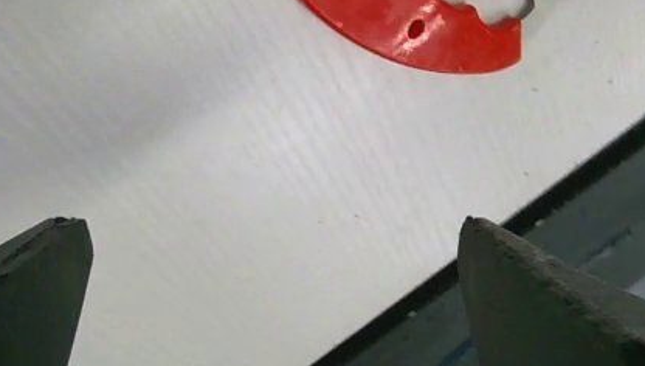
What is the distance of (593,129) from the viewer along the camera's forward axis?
33.6cm

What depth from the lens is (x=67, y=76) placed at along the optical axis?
0.634ft

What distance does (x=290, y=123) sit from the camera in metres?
0.244

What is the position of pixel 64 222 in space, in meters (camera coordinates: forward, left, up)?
(0.135, 0.053, -0.008)

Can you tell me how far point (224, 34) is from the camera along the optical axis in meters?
0.210

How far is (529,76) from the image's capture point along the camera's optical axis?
0.292 meters

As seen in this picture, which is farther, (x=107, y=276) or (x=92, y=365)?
(x=92, y=365)

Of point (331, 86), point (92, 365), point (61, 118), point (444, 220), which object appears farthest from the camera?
point (444, 220)

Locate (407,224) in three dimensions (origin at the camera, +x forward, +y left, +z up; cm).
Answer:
(31.1, -3.8, -1.8)

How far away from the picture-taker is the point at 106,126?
0.209 meters

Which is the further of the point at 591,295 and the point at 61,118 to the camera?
the point at 61,118

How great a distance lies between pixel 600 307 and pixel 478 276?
45 millimetres

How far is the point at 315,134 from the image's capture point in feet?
0.829

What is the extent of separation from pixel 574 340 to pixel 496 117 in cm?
21.2

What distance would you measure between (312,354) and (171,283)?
0.101 meters

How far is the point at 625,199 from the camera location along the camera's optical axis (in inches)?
15.62

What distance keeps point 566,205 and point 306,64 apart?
19.9 cm

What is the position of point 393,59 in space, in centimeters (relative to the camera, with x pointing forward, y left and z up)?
(24.6, -2.5, 4.5)

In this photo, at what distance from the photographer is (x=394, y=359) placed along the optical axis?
1.221 ft

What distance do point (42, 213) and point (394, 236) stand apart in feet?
0.516

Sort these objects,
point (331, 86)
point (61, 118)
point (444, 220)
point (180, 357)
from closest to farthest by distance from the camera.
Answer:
point (61, 118) → point (331, 86) → point (180, 357) → point (444, 220)

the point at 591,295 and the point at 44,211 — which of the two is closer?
the point at 591,295

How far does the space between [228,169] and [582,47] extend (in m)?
0.165
